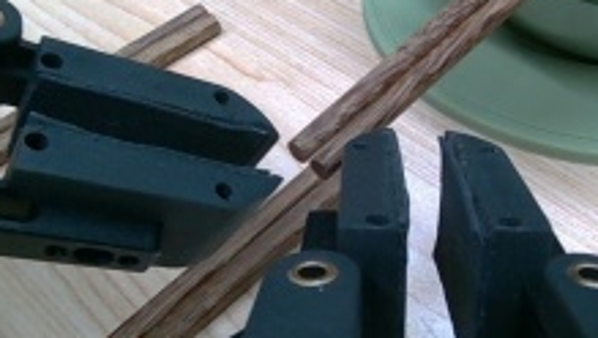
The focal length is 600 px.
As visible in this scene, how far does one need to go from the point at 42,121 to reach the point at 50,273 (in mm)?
76

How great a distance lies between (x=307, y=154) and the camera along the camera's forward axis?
10.0cm

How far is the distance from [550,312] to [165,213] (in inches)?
2.31

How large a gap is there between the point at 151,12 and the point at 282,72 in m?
0.06

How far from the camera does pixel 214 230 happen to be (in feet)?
0.33

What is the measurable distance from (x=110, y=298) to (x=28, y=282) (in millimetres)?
23

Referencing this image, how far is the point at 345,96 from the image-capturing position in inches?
3.74

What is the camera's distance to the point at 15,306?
0.16 m

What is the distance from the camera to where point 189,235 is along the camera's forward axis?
10.1cm

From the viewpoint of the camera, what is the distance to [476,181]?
0.08 m

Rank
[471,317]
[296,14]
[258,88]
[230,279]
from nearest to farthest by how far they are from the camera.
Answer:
[471,317], [230,279], [258,88], [296,14]

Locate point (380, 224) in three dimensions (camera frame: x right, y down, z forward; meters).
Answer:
(0.010, 0.007, 0.072)

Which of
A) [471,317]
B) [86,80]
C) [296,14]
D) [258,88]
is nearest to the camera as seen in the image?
[471,317]

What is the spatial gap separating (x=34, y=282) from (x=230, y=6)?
120mm

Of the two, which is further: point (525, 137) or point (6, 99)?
point (525, 137)

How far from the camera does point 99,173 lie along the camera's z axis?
8.9cm

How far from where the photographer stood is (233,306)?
0.484ft

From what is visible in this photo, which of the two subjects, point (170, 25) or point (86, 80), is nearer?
point (86, 80)

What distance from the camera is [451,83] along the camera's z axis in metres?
0.18

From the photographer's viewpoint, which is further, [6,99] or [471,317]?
[6,99]

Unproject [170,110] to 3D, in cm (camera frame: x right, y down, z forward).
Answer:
(-2.0, -1.0, 10.0)

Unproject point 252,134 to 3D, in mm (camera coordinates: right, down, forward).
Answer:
(-8, -6, 106)

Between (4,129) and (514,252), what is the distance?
168 millimetres
